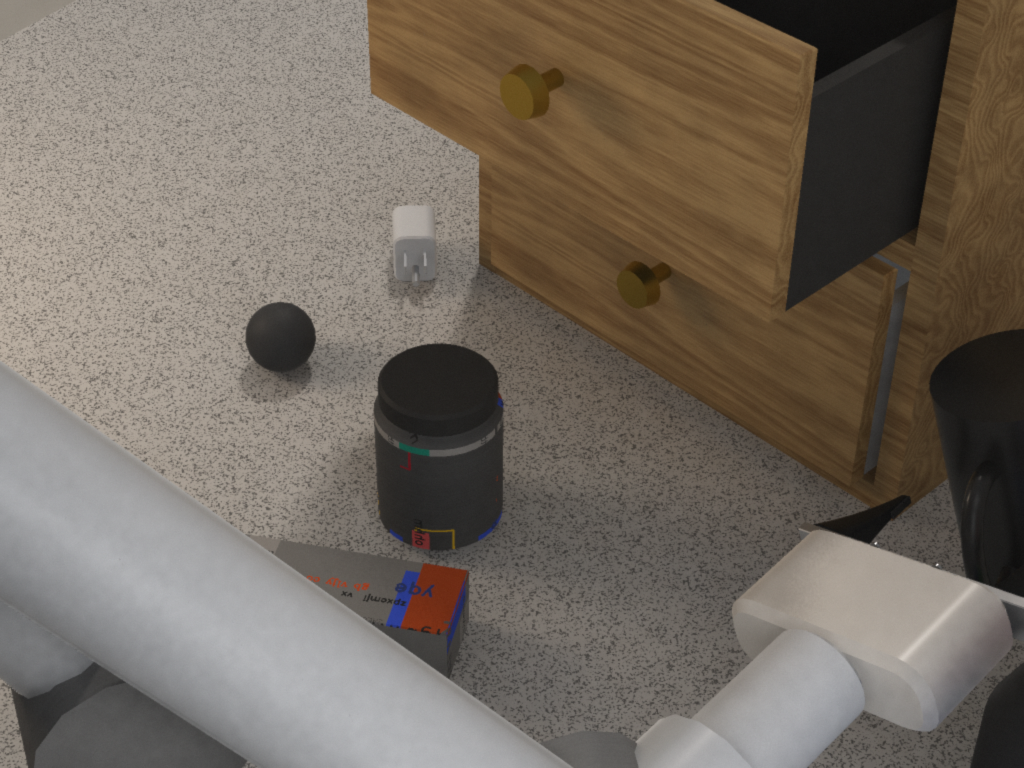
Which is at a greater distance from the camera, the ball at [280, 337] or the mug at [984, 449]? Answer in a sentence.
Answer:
The ball is farther.
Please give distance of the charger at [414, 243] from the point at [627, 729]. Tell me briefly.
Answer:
Best guess: 39.6 centimetres.
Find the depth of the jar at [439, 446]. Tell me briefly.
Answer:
100.1 centimetres or so.
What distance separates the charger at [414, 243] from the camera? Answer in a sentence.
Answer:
The camera is 122.9 centimetres from the charger at [414, 243].
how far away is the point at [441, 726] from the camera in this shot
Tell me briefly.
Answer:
Close to 69.0 centimetres.
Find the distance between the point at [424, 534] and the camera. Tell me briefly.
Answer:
Around 104.1 centimetres.
